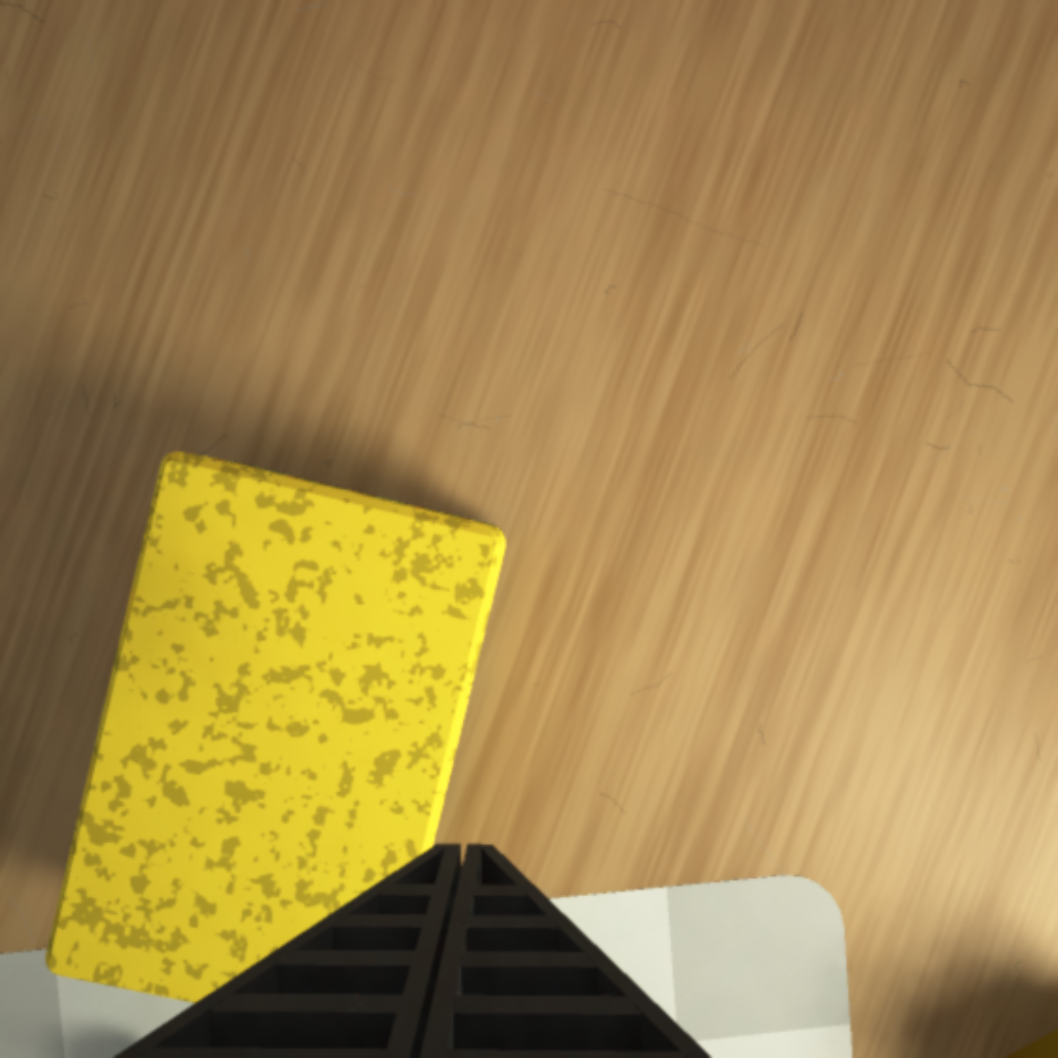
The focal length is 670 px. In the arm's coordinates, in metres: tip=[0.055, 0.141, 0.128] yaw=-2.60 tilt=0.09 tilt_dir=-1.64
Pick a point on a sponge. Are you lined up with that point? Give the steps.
Sponge: at (267, 720)
Spot straight below the gripper: (479, 731)
Offset right in the image ≈ -0.043 m
Offset up in the image ≈ 0.013 m
Image right, in the arm's axes = (cos(yaw), sin(yaw)) = (cos(-2.60), sin(-2.60)) = (-0.857, -0.516)
Image up, in the arm's axes = (-sin(yaw), cos(yaw)) = (0.516, -0.857)
Move = offset right × image right + offset up × image up = -0.043 × (-0.857, -0.516) + 0.013 × (0.516, -0.857) = (0.044, 0.011) m
Target = tip + move = (0.055, 0.141) + (0.044, 0.011) = (0.099, 0.152) m
Length of the move = √(0.044² + 0.011²) = 0.045 m
Lined up (within 0.02 m)? 0.045 ≥ 0.02, so no
